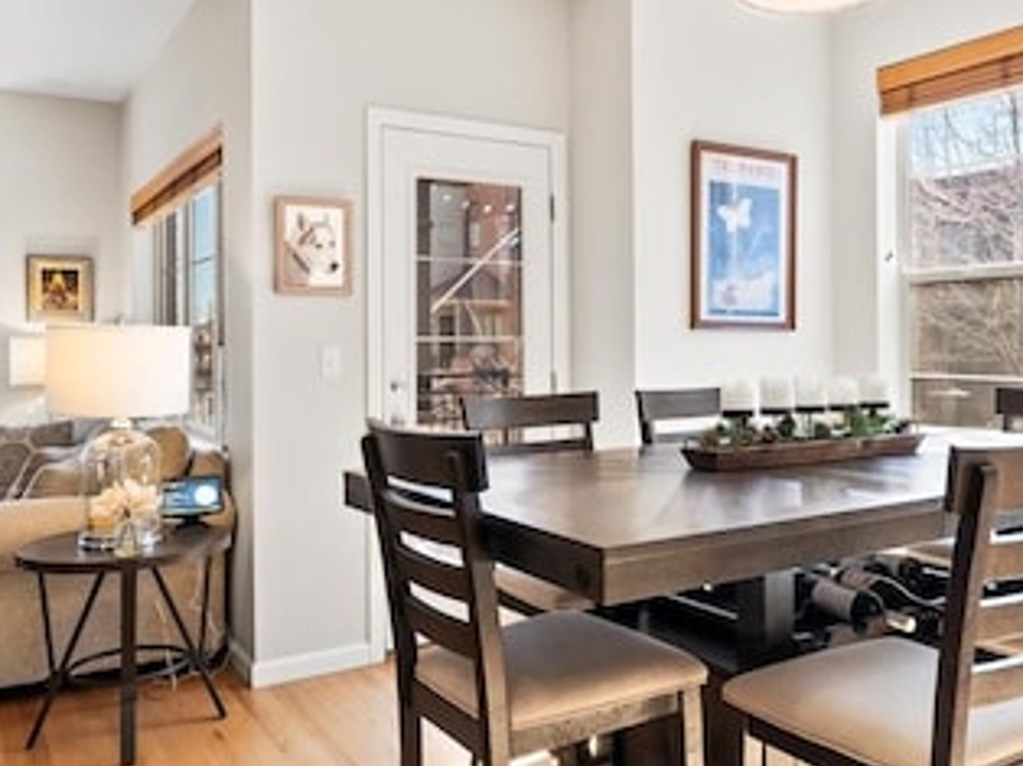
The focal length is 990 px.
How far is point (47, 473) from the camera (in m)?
3.484
